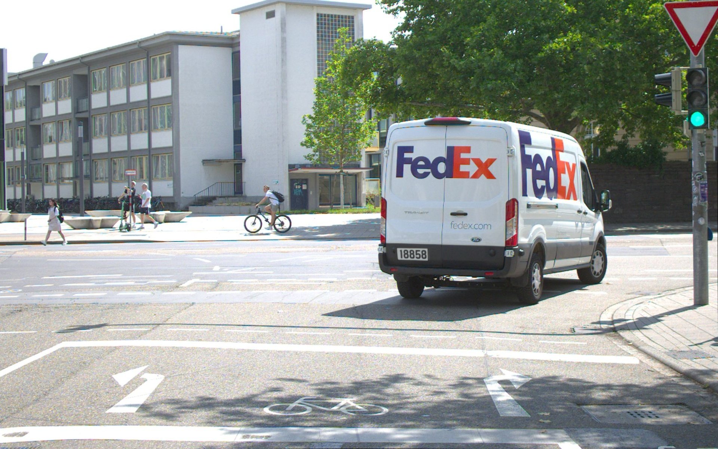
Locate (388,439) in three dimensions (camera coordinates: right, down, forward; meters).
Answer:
(0.20, 1.38, 8.11)

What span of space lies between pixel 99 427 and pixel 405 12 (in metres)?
41.5

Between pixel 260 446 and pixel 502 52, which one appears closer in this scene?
pixel 260 446

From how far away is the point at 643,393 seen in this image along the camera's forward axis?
1019cm

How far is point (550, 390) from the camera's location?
406 inches

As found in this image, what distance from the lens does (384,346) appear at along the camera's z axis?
13.1 m

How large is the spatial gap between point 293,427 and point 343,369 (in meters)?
2.71

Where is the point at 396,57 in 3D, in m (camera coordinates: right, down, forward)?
(1.60, -6.39, 50.78)

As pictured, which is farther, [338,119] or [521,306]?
[338,119]

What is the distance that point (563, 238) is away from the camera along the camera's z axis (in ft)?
60.5

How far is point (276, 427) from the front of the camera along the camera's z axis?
8.64 metres

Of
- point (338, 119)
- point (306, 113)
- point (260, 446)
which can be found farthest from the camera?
point (306, 113)

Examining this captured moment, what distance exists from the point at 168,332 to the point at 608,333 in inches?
196

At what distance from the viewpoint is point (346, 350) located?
12.7 meters

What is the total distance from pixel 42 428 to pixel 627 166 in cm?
4237

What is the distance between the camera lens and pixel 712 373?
1094 centimetres

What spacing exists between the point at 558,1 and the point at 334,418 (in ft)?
124

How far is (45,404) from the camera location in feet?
30.9

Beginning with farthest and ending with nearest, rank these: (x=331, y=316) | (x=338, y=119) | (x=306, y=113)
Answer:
1. (x=306, y=113)
2. (x=338, y=119)
3. (x=331, y=316)

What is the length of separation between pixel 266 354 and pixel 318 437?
4336 mm

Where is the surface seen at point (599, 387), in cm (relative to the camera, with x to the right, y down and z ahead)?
(198, 135, 1043)

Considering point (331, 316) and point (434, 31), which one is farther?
point (434, 31)

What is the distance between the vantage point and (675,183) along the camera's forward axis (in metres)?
48.9
